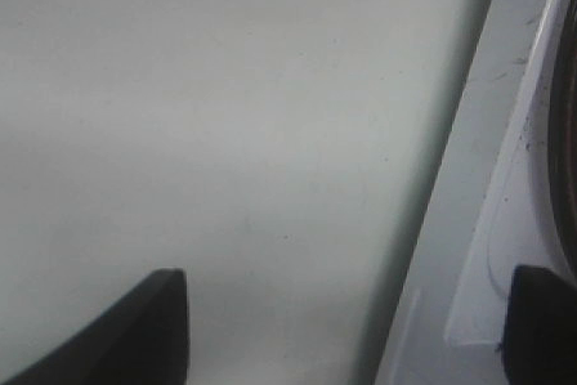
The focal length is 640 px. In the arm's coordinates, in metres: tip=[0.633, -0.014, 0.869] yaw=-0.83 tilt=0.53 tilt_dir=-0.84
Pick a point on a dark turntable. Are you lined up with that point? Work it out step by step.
Dark turntable: at (562, 121)
Going straight down, the gripper lands at: (162, 131)
Offset right in the picture ≈ 0.129 m
Offset up in the picture ≈ -0.001 m
Picture right, in the arm's axes = (cos(yaw), sin(yaw)) = (cos(-0.83), sin(-0.83)) = (0.675, -0.738)
Picture up, in the arm's axes = (-sin(yaw), cos(yaw)) = (0.738, 0.675)
Move = offset right · picture right + offset up · picture up = 0.129 · (0.675, -0.738) + (-0.001) · (0.738, 0.675) = (0.086, -0.096) m
Target = tip + move = (0.633, -0.014) + (0.086, -0.096) = (0.719, -0.110) m
Distance to move = √(0.086² + (-0.096)²) = 0.129 m
Lined up (within 0.02 m)? 0.129 ≥ 0.02, so no
